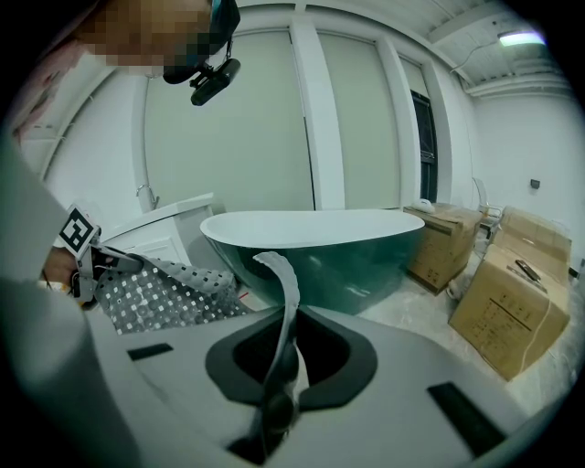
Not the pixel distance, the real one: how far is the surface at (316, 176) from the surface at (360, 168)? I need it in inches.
19.8 inches
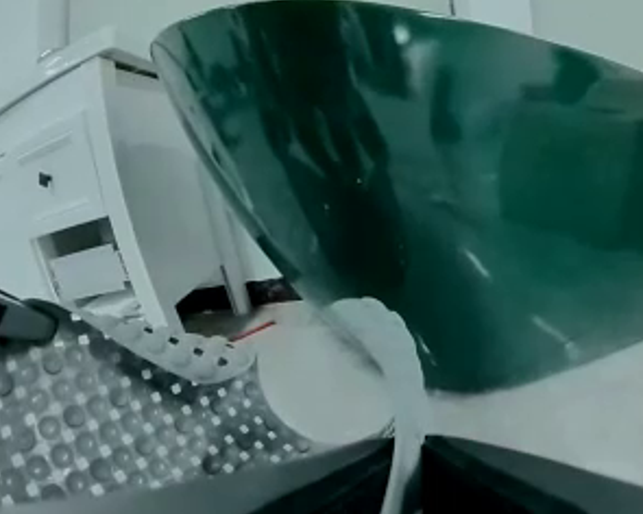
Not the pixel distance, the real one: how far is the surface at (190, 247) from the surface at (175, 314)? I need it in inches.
7.7 inches
